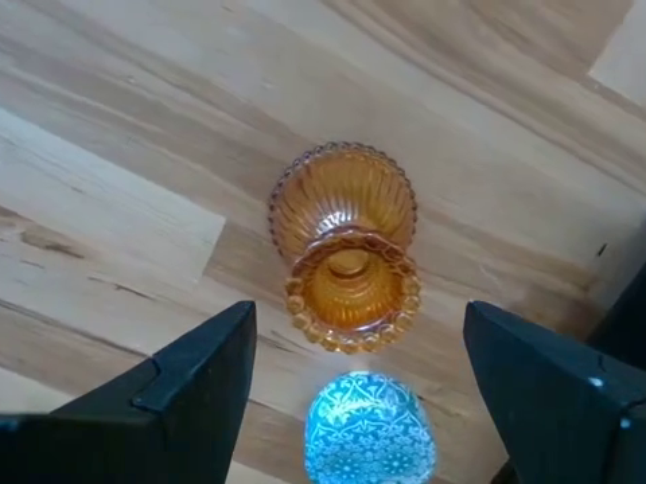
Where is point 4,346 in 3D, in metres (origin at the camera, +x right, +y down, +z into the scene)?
(-0.171, 0.056, 0.233)

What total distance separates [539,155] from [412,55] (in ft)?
0.24

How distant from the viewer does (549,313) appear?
225 mm

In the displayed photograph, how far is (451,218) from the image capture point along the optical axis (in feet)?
0.69

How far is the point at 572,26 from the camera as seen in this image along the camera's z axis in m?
0.18

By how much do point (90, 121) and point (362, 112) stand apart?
0.406 feet

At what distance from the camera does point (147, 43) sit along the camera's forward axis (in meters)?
0.19

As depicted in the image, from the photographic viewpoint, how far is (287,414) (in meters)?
0.24

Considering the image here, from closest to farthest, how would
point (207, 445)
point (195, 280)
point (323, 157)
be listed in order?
point (207, 445) → point (323, 157) → point (195, 280)

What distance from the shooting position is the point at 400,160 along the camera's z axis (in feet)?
0.67

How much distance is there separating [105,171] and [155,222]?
0.03 metres

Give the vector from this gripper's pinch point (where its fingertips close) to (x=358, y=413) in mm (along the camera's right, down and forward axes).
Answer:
(5, 59, 89)

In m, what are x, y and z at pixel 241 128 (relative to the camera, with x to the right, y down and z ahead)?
(-0.037, -0.052, 0.199)

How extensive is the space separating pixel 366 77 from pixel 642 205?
0.15m

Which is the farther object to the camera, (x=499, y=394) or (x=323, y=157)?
(x=323, y=157)

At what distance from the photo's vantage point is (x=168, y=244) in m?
0.21

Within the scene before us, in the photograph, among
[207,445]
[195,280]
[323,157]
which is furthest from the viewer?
[195,280]

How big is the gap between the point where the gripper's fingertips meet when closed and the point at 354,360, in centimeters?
13.3

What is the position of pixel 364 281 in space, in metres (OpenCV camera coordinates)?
(0.012, 0.012, 0.133)

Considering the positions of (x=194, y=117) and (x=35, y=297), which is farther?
(x=35, y=297)

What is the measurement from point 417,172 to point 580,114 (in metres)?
0.08

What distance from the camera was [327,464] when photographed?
20.4 cm

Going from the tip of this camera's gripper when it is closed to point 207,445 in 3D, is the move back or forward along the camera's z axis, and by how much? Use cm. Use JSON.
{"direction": "back", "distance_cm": 3.6}

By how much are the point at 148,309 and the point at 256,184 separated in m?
0.09

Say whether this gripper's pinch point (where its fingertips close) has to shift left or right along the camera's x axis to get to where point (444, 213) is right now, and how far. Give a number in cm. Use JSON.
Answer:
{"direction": "right", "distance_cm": 4.7}

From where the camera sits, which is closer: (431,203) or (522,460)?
(522,460)

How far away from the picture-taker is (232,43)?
188 mm
